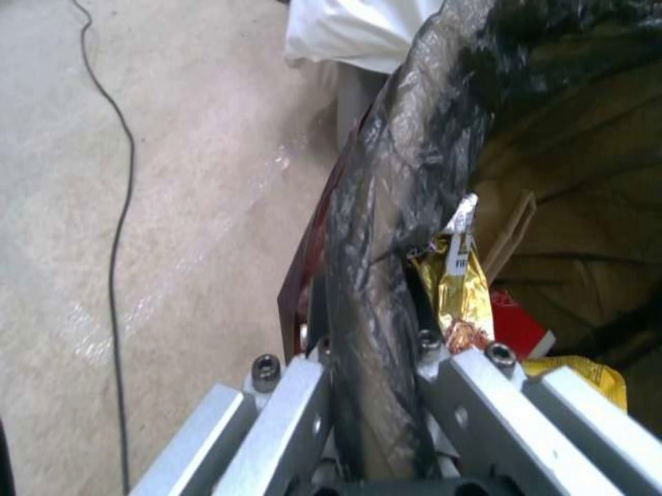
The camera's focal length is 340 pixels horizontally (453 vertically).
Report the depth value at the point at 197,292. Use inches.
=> 22.5 inches
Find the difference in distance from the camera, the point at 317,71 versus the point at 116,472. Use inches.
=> 14.6 inches
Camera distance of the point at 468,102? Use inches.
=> 5.2 inches
